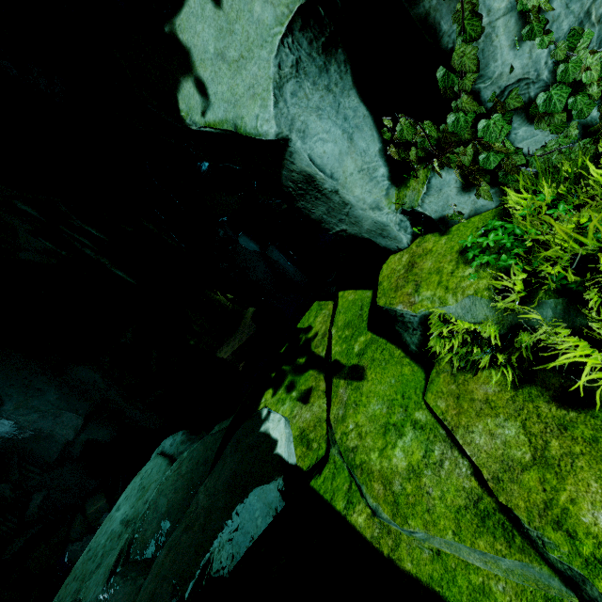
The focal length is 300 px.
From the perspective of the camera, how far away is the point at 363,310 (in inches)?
193

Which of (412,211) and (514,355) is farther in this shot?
(412,211)

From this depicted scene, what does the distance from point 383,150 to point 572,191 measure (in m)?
1.67

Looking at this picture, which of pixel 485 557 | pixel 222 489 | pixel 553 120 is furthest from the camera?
pixel 222 489

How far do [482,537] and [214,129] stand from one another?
13.6ft

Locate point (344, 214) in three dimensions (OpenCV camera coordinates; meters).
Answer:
(0.52, -1.02, 3.56)

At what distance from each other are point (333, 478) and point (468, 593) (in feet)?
5.42

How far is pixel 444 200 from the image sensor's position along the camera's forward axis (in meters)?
2.99

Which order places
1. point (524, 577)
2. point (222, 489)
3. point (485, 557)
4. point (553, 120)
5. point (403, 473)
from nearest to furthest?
point (524, 577), point (485, 557), point (553, 120), point (403, 473), point (222, 489)

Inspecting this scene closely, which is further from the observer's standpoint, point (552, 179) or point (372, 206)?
point (372, 206)

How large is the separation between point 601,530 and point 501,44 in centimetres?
298

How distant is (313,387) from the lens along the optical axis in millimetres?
5285

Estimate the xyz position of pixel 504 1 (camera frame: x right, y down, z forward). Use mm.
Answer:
(1275, -1876, 1885)

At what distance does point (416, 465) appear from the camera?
2830 millimetres

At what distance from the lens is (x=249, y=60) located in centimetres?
260

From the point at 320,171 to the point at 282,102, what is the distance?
702mm

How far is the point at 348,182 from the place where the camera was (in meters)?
3.25

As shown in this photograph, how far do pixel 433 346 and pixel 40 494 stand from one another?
68.3 feet

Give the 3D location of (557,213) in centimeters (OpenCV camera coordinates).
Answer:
(180, -62, 211)

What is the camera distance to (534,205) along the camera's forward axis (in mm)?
2328

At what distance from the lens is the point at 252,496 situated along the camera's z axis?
14.7 ft

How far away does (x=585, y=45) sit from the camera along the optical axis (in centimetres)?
203

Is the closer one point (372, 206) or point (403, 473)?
point (403, 473)
